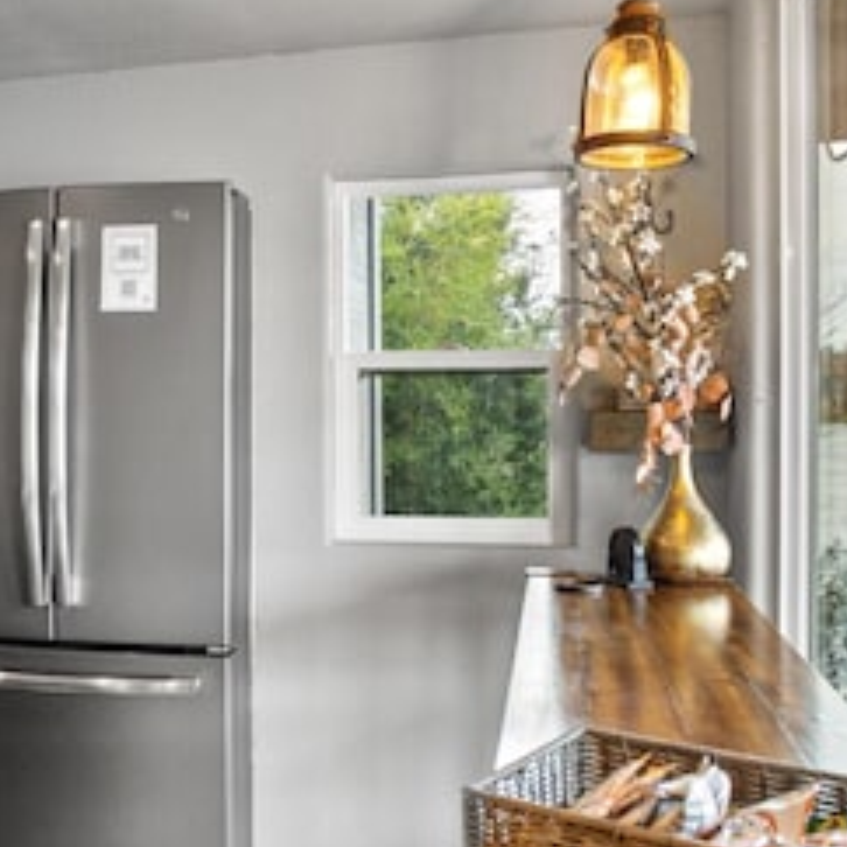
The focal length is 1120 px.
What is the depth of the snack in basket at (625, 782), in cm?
91.5
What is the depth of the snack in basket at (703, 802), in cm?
86.3
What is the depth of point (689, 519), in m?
2.441
